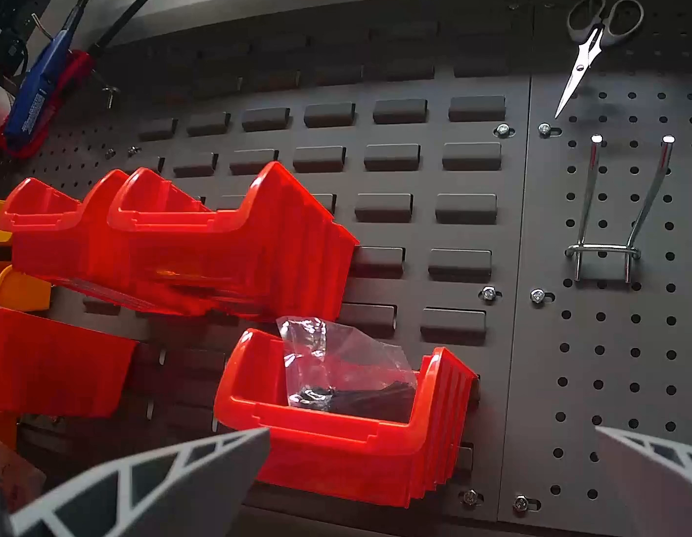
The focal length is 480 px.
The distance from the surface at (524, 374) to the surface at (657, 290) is 0.12 m.
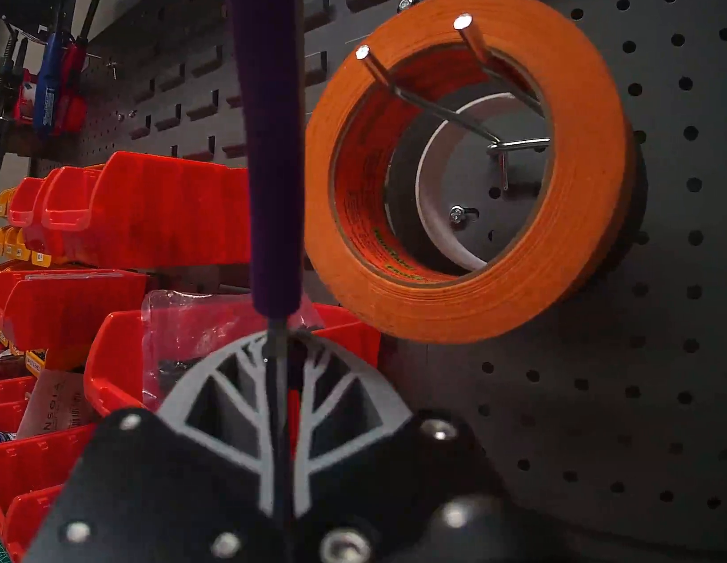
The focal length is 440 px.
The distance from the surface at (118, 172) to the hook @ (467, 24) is 0.21 m.
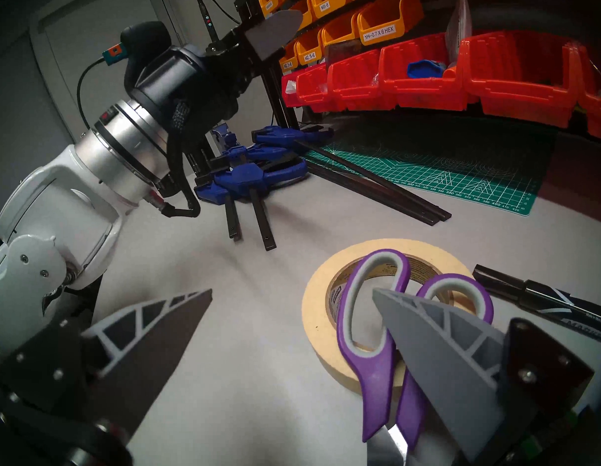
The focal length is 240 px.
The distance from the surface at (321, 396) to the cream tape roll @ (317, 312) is 0.05 m.
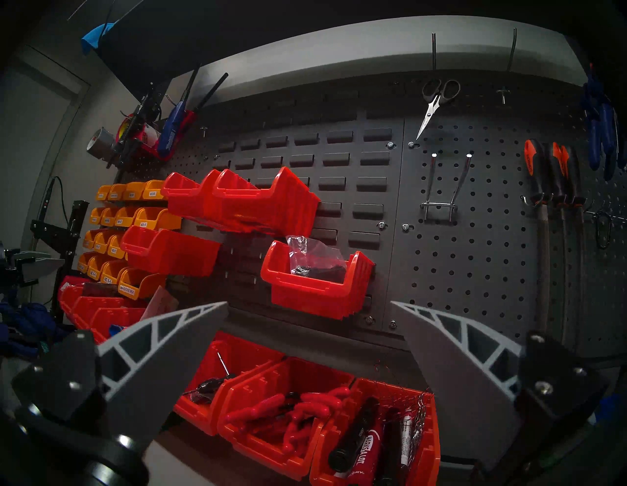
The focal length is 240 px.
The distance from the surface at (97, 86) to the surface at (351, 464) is 2.84 m.
